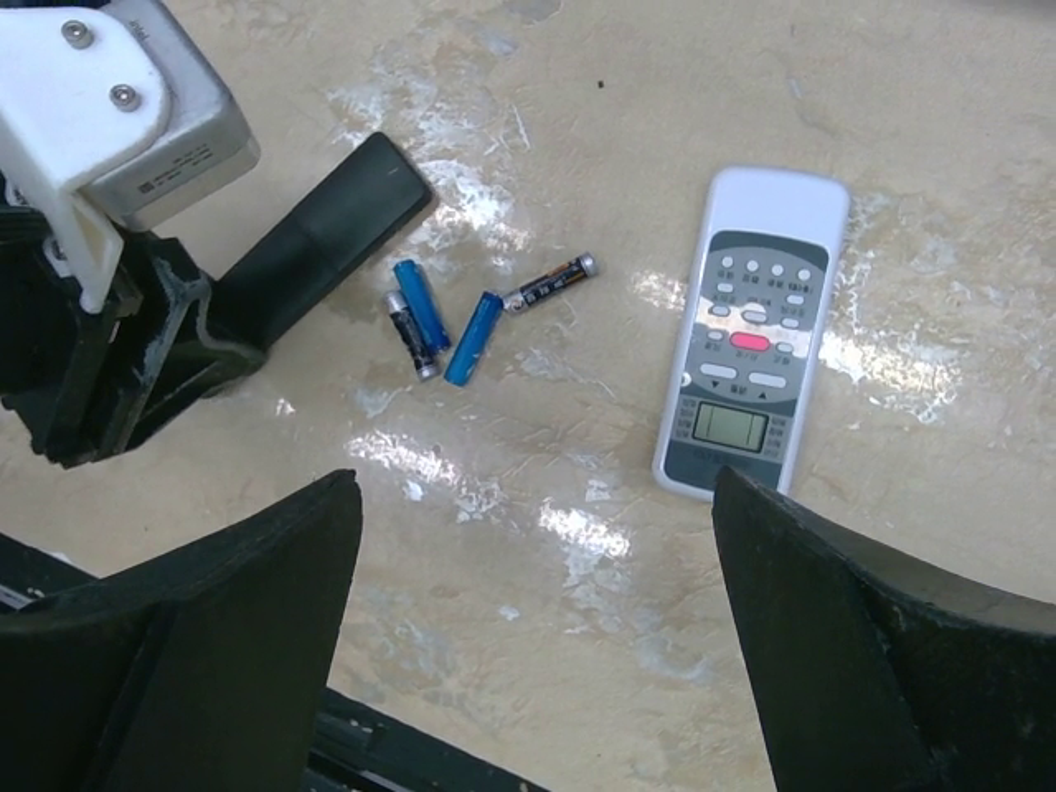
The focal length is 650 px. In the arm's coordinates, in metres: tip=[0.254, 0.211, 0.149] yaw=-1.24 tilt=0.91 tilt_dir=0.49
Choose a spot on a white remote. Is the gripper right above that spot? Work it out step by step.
White remote: pixel (771, 238)
Where the gripper would land: (600, 453)
Offset right in the image ≈ 0.068 m
Offset up in the image ≈ 0.084 m
Image right, in the arm's axes = (cos(yaw), sin(yaw)) = (cos(-1.24), sin(-1.24)) = (0.325, -0.946)
Image up, in the arm's axes = (-sin(yaw), cos(yaw)) = (0.946, 0.325)
Move = offset right × image right + offset up × image up = 0.068 × (0.325, -0.946) + 0.084 × (0.946, 0.325) = (0.102, -0.037) m
Target = tip + move = (0.254, 0.211) + (0.102, -0.037) = (0.356, 0.174) m
Distance to move = √(0.102² + (-0.037)²) = 0.109 m
Lined up (within 0.02 m)? 0.109 ≥ 0.02, so no
